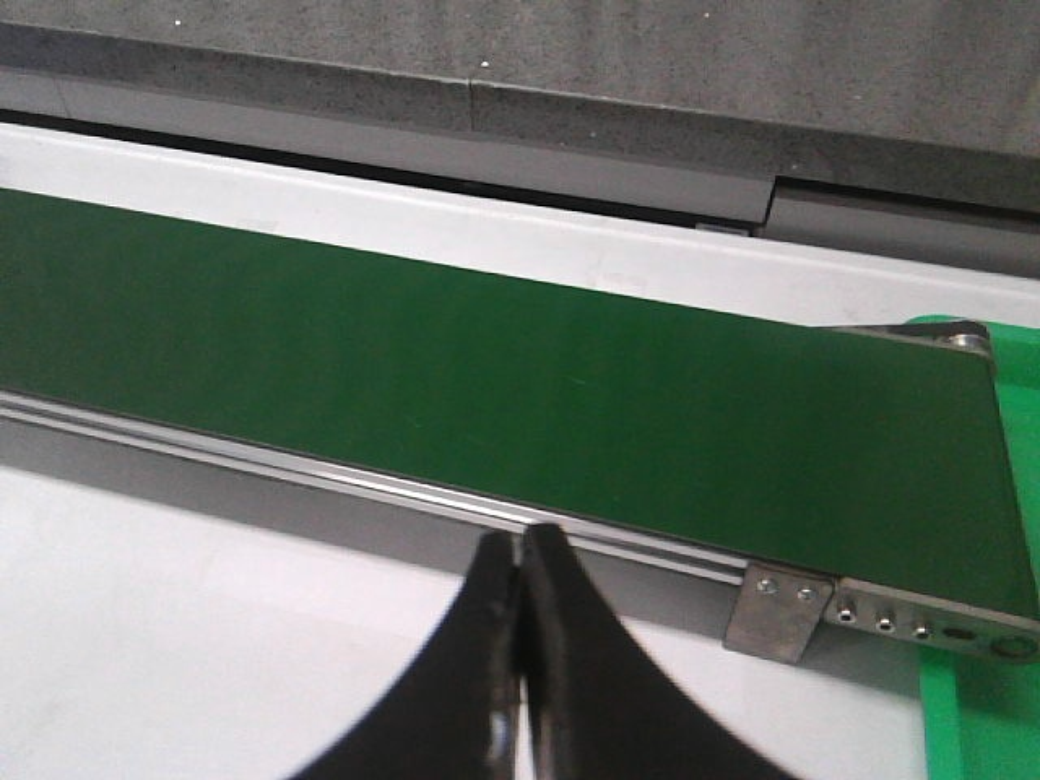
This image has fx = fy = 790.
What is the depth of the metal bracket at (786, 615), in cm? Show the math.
Physical span ≈ 3.2 cm
Edge pixels: (738, 599), (815, 625)
Apparent span = √((815 - 738)² + (625 - 599)²) = 81 px
Depth = focal length × physical span / apparent span = 790 × 3.2 / 81 = 31.2 cm
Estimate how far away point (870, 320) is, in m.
0.503
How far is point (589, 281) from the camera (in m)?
0.532
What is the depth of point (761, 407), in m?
0.366
